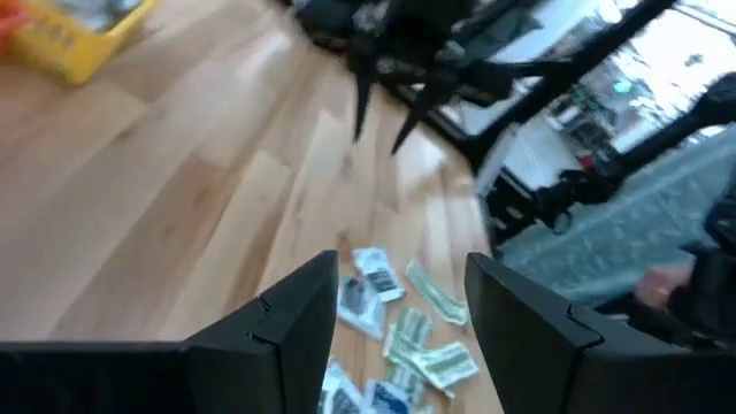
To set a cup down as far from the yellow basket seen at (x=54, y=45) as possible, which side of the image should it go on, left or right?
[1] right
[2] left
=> [1] right
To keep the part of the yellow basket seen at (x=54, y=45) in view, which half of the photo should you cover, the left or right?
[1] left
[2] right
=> [2] right
